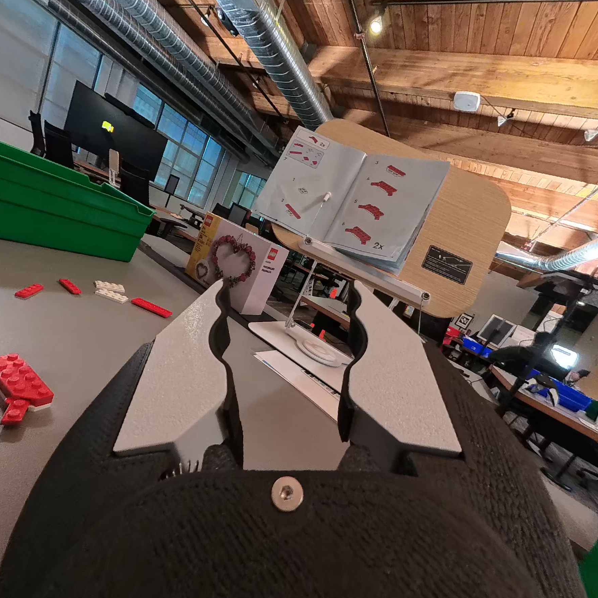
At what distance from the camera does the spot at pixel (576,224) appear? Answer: 4.39 m.
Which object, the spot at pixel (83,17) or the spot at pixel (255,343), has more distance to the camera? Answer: The spot at pixel (83,17).
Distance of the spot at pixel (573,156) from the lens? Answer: 3.45 m.
